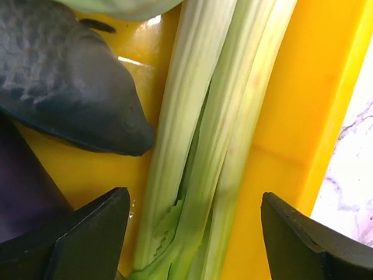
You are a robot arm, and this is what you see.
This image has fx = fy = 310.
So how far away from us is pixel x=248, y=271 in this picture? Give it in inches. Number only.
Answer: 6.2
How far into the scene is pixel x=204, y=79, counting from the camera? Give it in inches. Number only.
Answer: 5.7
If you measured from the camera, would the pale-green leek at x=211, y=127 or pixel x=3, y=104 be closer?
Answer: pixel x=3, y=104
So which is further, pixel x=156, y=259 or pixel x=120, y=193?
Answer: pixel x=156, y=259
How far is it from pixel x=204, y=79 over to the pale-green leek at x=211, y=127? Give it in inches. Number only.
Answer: 0.9
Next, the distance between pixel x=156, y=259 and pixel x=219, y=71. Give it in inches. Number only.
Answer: 4.1
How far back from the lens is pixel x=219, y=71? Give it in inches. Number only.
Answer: 5.7
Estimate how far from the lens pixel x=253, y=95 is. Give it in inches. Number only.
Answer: 6.0
